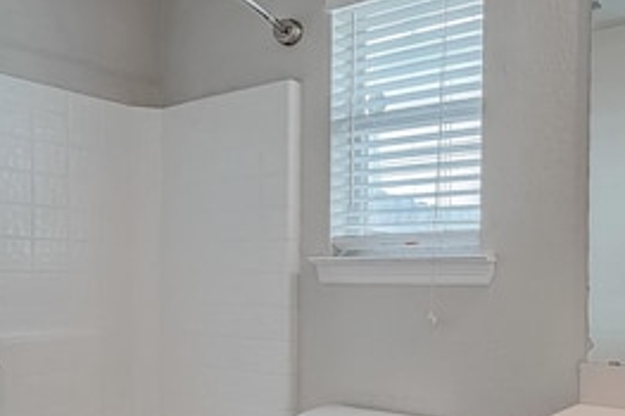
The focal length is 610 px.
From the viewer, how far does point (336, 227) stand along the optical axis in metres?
2.07

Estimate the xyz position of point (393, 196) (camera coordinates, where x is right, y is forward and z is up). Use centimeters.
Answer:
(27, 193, 3)

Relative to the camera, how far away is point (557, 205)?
1509 mm

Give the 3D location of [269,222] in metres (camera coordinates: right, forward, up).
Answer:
(-0.12, 2.25, -0.06)

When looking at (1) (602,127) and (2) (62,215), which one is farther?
(2) (62,215)

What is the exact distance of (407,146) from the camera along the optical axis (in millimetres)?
1902

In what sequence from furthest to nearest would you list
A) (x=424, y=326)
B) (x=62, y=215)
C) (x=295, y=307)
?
(x=62, y=215)
(x=295, y=307)
(x=424, y=326)

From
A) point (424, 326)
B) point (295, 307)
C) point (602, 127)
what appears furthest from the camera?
point (295, 307)

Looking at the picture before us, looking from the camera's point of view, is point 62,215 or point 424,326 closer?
point 424,326

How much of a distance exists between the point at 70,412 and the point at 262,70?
141cm

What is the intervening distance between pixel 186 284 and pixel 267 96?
81 centimetres

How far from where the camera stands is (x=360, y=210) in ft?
6.65

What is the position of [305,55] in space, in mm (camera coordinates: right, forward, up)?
(7, 2236, 509)

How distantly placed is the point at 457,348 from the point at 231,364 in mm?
966

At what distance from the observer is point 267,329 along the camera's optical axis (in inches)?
87.6

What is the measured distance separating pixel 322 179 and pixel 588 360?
3.54 feet

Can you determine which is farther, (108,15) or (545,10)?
(108,15)

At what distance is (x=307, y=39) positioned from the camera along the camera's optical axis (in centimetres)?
223

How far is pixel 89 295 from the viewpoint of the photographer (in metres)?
2.56

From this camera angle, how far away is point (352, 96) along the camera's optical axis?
208 cm

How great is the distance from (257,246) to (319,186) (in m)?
0.33

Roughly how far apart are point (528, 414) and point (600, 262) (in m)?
0.45

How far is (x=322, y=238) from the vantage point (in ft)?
6.93
